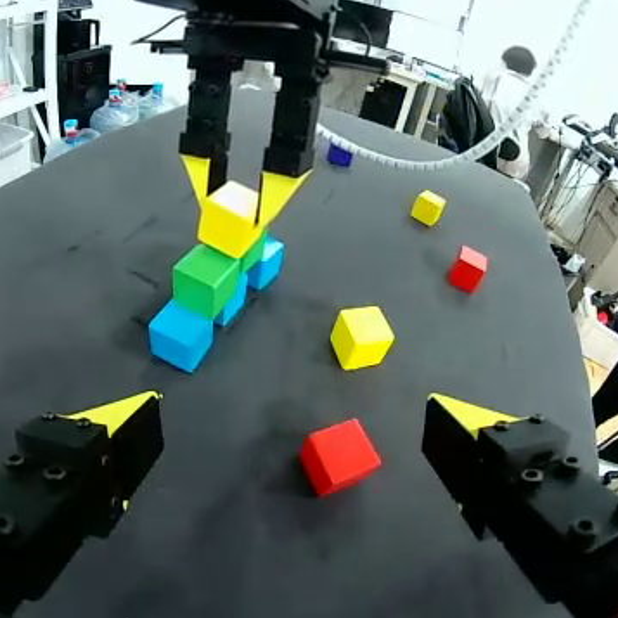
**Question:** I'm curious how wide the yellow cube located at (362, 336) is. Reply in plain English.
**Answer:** Just about 1.7 inches.

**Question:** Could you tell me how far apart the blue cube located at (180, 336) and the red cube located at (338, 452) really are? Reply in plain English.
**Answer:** Around 4.3 inches.

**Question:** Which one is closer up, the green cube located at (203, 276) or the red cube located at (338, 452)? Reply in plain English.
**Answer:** The red cube.

